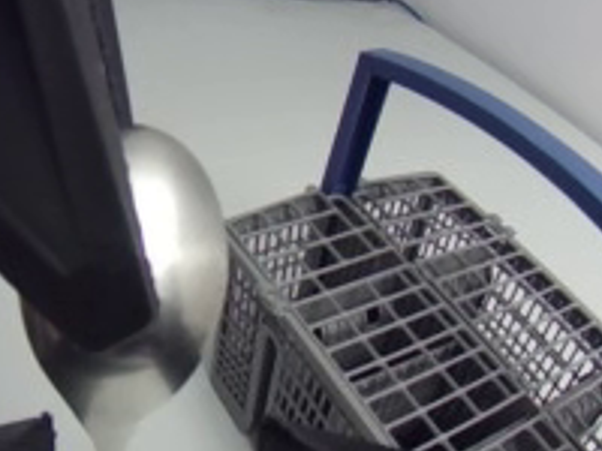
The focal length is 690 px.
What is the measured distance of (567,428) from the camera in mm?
265

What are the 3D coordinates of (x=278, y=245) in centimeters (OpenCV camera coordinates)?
(-1.1, 1.0, 34.0)

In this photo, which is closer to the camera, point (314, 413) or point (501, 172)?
point (314, 413)

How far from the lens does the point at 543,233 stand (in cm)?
59.6

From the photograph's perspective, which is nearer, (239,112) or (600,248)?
(600,248)

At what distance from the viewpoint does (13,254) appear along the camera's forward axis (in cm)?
7.7

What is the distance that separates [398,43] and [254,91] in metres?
0.274

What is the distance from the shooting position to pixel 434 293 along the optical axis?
0.318 m

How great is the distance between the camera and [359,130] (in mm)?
344

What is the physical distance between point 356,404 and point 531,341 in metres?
0.099

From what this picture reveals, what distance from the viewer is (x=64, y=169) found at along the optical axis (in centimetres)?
7.7

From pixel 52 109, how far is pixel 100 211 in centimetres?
1.4

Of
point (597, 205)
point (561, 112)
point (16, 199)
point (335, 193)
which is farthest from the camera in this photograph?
point (561, 112)

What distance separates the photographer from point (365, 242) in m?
0.340

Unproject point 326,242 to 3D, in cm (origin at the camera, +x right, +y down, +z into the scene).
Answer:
(1.3, 0.8, 33.5)

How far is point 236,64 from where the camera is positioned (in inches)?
30.43

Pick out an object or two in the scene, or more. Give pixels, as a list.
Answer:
- metal spoon [161,260]
- blue hoop handle [531,199]

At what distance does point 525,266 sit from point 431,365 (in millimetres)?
104
